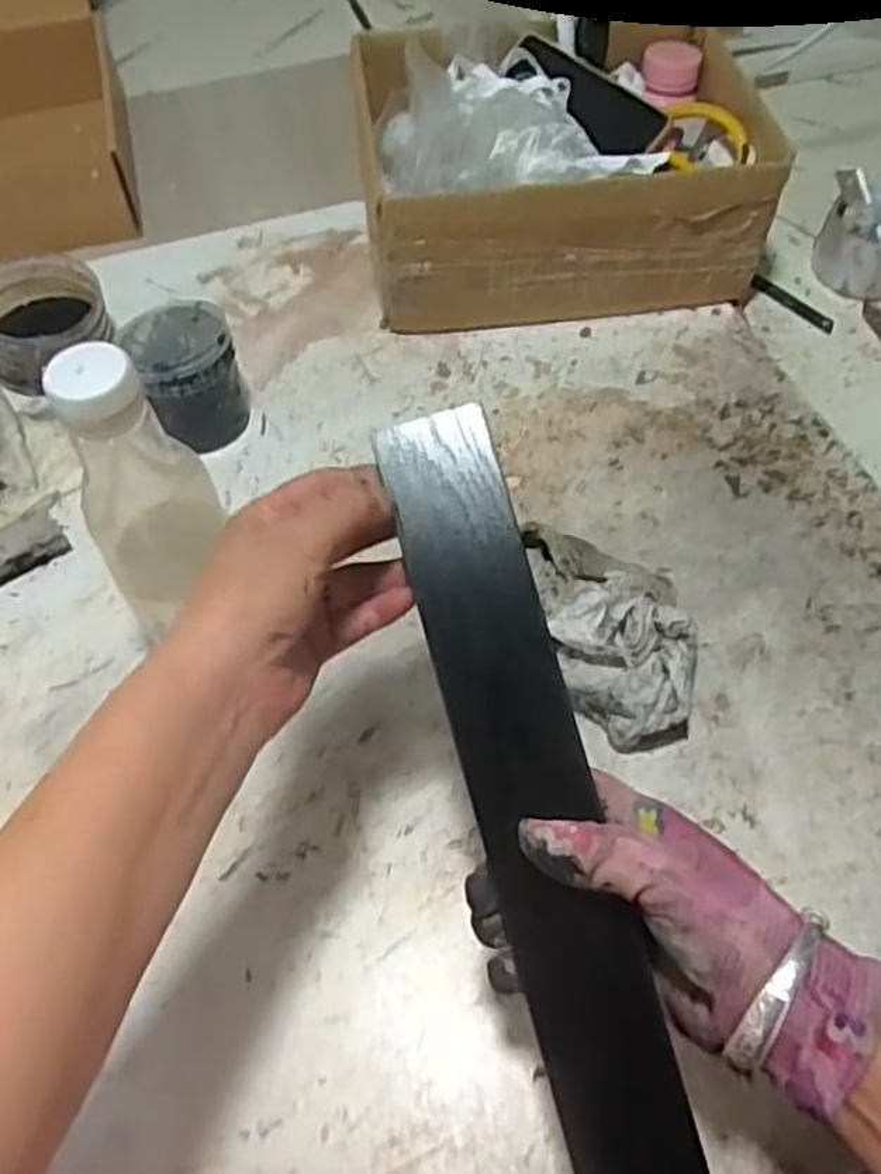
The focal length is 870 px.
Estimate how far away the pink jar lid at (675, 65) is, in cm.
76.8
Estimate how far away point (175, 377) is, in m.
0.604
